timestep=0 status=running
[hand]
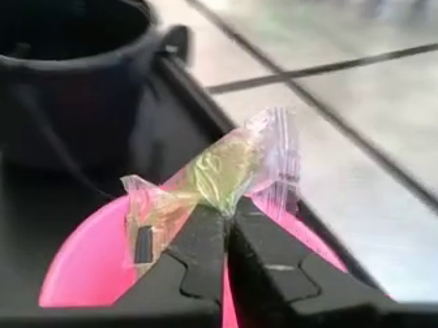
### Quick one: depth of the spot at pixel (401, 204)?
1.71m from the camera.

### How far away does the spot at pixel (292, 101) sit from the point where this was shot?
The camera is 2.12m from the spot at pixel (292, 101).

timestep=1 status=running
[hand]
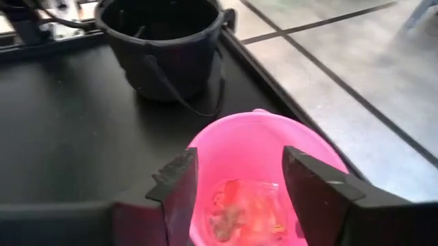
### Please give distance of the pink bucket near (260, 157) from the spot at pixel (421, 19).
Just about 3.25m.

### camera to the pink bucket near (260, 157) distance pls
0.26m or so.

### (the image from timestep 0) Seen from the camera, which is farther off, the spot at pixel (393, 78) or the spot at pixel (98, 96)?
The spot at pixel (393, 78) sits farther back.

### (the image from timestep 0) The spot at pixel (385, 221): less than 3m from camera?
Yes

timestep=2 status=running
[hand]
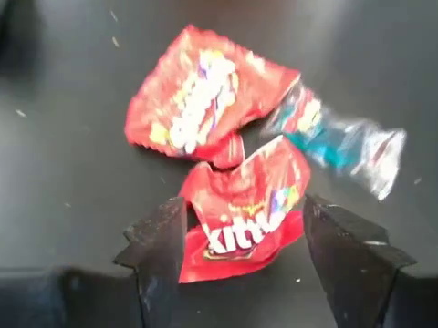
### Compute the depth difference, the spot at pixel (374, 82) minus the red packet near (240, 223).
By about 0.04m.

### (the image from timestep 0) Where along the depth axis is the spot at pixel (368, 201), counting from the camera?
Roughly 1.69m from the viewpoint.

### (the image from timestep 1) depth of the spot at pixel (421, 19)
The spot at pixel (421, 19) sits about 2.40m away.

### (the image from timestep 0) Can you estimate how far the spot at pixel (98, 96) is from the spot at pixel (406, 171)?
Roughly 1.77m in a straight line.

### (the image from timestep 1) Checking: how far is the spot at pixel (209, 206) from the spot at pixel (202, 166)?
Straight line: 0.07m.

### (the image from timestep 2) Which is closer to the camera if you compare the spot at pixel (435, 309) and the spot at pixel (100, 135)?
Looks like the spot at pixel (435, 309).

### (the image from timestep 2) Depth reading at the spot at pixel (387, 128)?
Depth: 0.16m.

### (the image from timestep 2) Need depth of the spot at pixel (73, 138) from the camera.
That's 0.16m.

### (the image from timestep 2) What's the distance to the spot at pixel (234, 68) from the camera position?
Its depth is about 0.16m.

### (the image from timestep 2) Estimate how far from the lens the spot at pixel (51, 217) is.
The spot at pixel (51, 217) sits about 0.15m away.

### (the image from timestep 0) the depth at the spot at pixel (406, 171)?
Somewhere near 1.86m.

